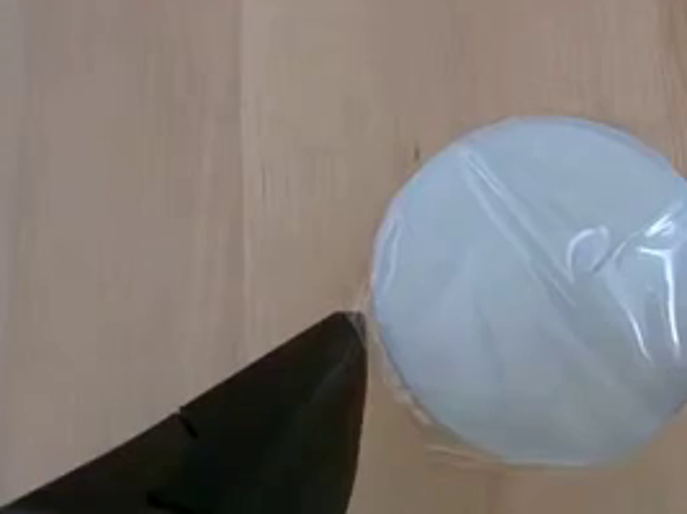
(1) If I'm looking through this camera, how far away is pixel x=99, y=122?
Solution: It's roughly 18.2 cm from the lens.
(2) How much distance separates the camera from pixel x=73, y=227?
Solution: 17.8 cm.
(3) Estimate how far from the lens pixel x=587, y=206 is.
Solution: Its depth is about 9.9 cm.
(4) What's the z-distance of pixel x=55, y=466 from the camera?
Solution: 16.7 cm.
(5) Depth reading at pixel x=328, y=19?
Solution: About 18.2 cm.
